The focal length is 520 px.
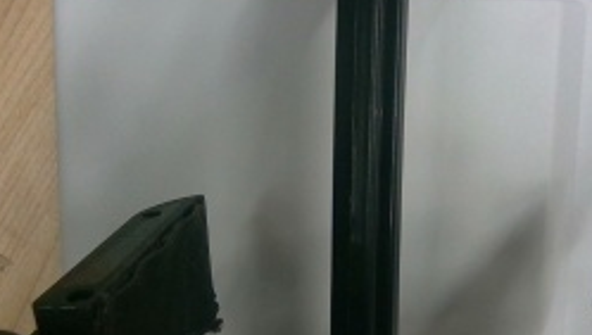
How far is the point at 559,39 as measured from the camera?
0.116 metres

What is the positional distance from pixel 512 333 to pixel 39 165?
135 millimetres

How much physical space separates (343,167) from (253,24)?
0.201ft

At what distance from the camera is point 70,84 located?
130mm

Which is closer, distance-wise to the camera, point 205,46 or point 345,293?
point 345,293

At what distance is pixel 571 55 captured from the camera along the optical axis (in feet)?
0.379

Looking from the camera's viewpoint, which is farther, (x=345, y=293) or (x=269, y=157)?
(x=269, y=157)

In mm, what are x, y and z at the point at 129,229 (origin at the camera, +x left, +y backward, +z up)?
(26, -86, -10)

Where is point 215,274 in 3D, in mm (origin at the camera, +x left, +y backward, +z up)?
(19, -128, -26)

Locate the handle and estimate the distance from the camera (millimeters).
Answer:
(372,212), 74 millimeters

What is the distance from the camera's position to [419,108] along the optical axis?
12.0 cm

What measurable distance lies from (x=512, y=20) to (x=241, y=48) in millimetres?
63

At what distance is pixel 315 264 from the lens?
0.407 ft

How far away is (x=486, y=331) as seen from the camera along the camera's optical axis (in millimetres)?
119

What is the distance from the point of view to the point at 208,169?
4.98 inches

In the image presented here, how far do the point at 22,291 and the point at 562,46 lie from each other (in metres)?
0.159

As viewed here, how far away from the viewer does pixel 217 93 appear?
12.5 centimetres
